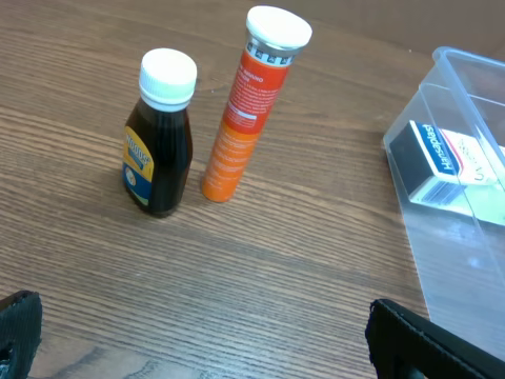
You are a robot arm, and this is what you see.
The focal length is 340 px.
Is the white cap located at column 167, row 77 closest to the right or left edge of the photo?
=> left
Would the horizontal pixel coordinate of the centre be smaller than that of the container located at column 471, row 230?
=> yes
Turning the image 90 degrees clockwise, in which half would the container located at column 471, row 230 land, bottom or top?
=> bottom
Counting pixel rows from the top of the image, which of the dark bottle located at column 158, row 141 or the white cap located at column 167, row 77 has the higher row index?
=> the dark bottle
